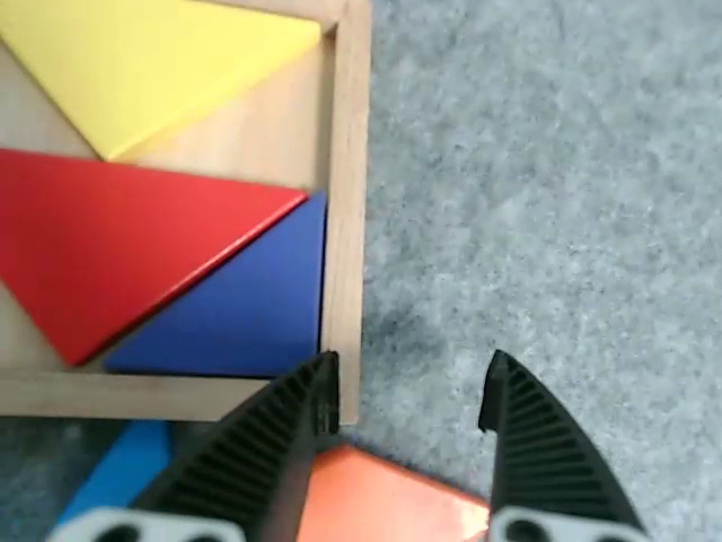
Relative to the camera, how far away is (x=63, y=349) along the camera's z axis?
120 mm

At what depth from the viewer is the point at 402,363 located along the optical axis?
144mm

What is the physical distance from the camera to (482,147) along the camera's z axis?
0.527 ft

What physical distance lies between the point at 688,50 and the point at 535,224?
94 millimetres

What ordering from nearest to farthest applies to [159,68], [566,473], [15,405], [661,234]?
[566,473], [15,405], [159,68], [661,234]

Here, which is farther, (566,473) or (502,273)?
(502,273)

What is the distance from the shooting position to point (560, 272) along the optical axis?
159 mm

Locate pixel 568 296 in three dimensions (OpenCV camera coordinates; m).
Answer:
(0.060, 0.008, 0.158)

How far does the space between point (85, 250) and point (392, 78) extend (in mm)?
100

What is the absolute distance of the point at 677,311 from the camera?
16.4 centimetres

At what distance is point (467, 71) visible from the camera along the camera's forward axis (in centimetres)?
16.4

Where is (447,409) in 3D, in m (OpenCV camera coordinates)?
(0.021, 0.039, 0.145)

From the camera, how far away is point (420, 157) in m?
0.16

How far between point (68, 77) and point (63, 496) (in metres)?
0.10

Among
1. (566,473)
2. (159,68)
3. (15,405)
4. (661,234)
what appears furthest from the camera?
(661,234)

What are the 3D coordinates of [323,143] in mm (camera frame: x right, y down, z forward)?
(-15, -38, 150)

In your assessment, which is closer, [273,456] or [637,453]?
[273,456]

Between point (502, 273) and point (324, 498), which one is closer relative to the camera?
point (324, 498)

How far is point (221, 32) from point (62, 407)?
0.345 ft

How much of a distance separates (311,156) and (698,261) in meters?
0.13

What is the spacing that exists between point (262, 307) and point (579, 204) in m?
0.10

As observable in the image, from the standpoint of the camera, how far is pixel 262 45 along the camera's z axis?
144 mm

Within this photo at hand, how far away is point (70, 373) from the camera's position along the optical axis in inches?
4.72
